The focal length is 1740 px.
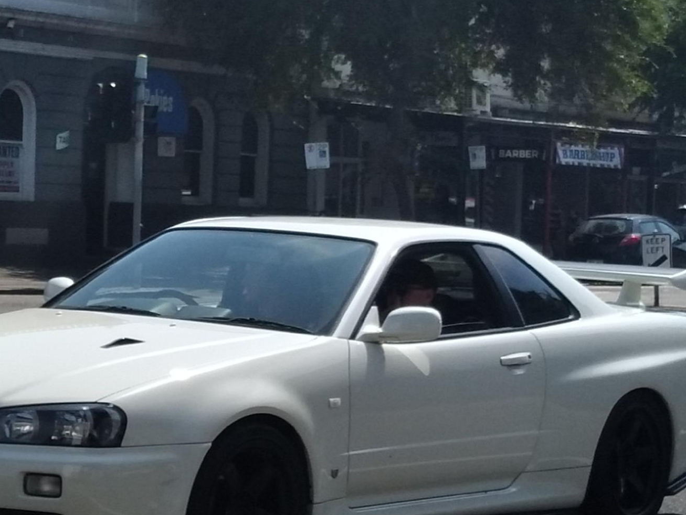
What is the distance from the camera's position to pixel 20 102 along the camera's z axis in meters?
33.6

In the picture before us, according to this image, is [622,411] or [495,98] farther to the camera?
[495,98]

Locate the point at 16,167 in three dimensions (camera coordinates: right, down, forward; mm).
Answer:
(-6305, -1737, 33444)

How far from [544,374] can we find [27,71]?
26890 millimetres

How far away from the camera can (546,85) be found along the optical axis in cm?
3630

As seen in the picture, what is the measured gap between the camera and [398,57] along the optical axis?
3429 centimetres

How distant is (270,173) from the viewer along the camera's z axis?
3921 centimetres

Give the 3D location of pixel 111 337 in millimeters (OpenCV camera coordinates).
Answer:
(-868, 299, 6506)

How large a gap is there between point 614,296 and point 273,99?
34.2 ft

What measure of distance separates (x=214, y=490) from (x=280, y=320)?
1.03 meters

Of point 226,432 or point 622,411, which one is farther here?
point 622,411

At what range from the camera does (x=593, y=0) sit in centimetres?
3448

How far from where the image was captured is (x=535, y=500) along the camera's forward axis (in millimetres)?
7647

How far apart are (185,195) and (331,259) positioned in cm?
3003

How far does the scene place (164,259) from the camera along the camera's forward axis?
7524 millimetres

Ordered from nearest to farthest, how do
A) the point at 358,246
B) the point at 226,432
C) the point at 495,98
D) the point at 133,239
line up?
the point at 226,432 < the point at 358,246 < the point at 133,239 < the point at 495,98

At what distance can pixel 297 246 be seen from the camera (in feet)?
24.2

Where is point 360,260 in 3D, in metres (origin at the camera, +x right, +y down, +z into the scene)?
(0.07, 0.01, 7.25)

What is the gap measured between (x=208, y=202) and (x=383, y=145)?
3.98 meters

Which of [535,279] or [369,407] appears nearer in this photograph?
[369,407]

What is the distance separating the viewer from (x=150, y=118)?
29.0m

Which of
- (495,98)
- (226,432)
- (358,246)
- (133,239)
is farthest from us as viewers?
(495,98)

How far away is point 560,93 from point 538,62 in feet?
4.13
